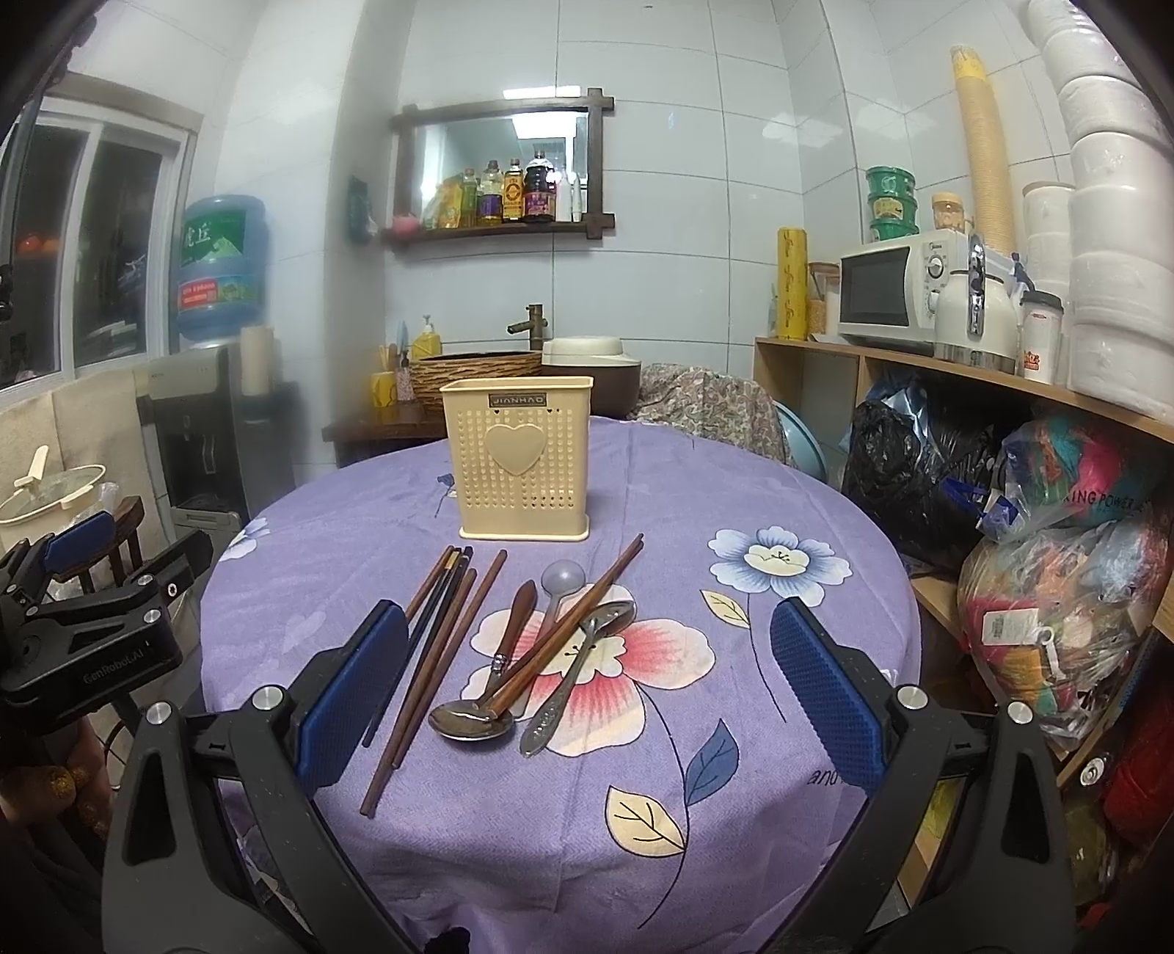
Compared to 20 cm, is the cream perforated utensil holder @ column 523, row 460 wider? True or false? False
What distance is the cream perforated utensil holder @ column 523, row 460 from the camera at? Answer in a sentence. In this image, the depth of the cream perforated utensil holder @ column 523, row 460 is roughly 42.0 cm.
Distance from the microwave @ column 891, row 294 to the wooden shelf @ column 954, row 366? Answer in a sentence. The actual distance between the wooden shelf @ column 954, row 366 and the microwave @ column 891, row 294 is close to 35.9 cm.
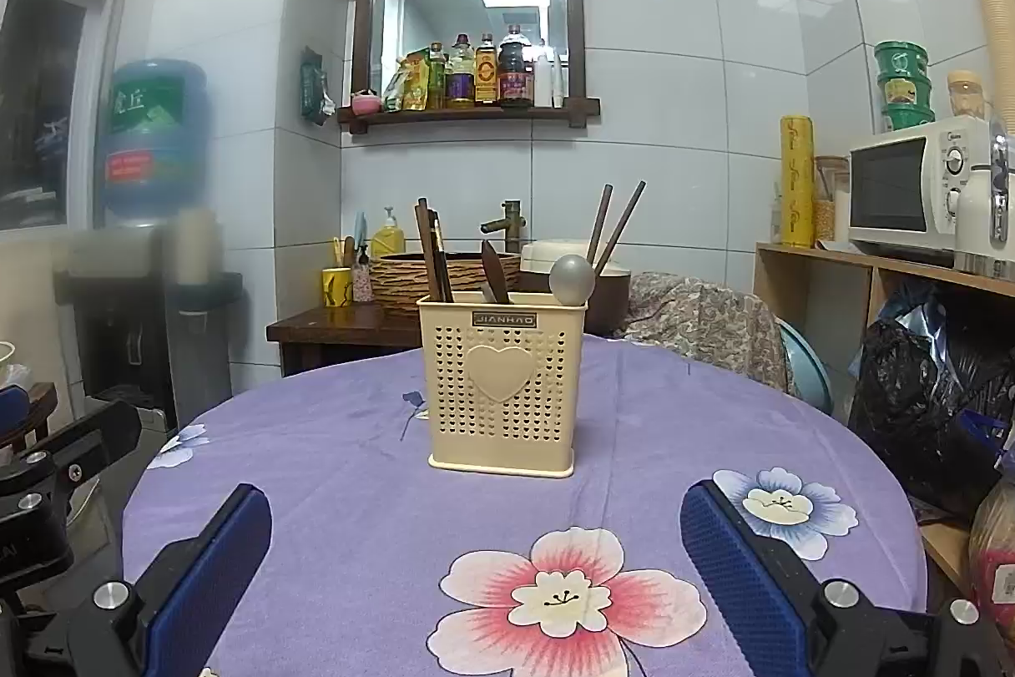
What distance is the brown wooden utensil @ column 493, row 274 from the camera at? Answer in a sentence. In this image, the depth of the brown wooden utensil @ column 493, row 274 is roughly 43.1 cm.
Distance from the cream perforated utensil holder @ column 502, row 382 to the brown wooden utensil @ column 493, row 274? Answer in a sentence. The actual distance between the brown wooden utensil @ column 493, row 274 and the cream perforated utensil holder @ column 502, row 382 is close to 9.1 cm.
